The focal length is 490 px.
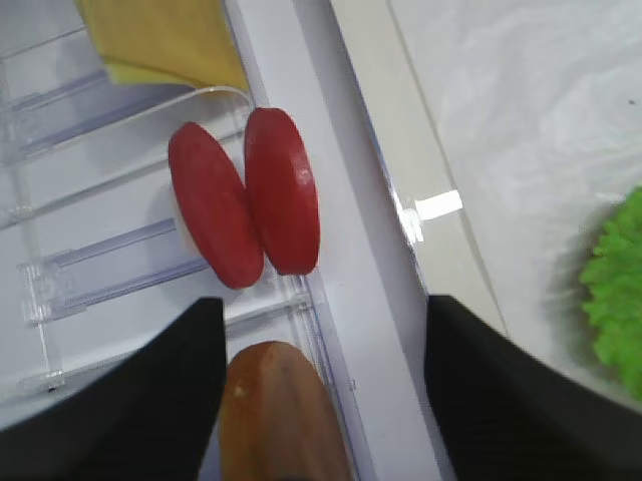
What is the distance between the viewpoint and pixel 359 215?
0.276m

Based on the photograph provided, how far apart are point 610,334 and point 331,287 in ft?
0.441

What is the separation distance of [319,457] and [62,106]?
10.65 inches

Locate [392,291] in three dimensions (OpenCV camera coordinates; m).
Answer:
(0.038, 0.040, 0.266)

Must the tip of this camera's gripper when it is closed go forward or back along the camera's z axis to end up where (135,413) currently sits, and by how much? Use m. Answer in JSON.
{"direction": "back", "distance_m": 0.051}

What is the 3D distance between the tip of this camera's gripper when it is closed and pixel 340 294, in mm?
152

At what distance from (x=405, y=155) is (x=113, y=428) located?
0.227 m

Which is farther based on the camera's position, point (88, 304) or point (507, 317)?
point (88, 304)

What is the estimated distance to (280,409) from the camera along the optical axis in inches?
7.68

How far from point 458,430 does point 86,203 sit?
0.284 meters

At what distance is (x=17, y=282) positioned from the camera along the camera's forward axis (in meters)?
0.318

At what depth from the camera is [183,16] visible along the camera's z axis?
265 mm

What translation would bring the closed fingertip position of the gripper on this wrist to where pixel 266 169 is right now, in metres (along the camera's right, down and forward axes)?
(-0.028, -0.050, 0.110)

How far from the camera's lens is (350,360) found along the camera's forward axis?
0.874 feet

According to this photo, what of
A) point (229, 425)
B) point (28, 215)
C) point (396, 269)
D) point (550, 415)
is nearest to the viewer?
point (550, 415)

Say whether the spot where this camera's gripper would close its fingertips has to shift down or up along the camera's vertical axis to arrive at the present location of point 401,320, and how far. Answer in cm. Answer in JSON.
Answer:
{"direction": "down", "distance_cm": 2.7}

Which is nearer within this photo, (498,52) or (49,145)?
(498,52)

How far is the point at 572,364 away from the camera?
0.240 m

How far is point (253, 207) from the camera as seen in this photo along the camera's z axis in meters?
0.259

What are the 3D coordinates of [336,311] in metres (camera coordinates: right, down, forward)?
(0.008, 0.052, 0.271)

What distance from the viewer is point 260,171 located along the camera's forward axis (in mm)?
236

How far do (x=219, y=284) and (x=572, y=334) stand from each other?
189 mm

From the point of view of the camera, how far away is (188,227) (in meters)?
0.209

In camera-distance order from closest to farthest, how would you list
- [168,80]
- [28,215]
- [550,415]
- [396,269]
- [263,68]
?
1. [550,415]
2. [168,80]
3. [396,269]
4. [263,68]
5. [28,215]

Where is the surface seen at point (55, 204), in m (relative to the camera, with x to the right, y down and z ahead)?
(-0.172, -0.008, 0.319)

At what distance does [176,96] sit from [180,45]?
0.060 meters
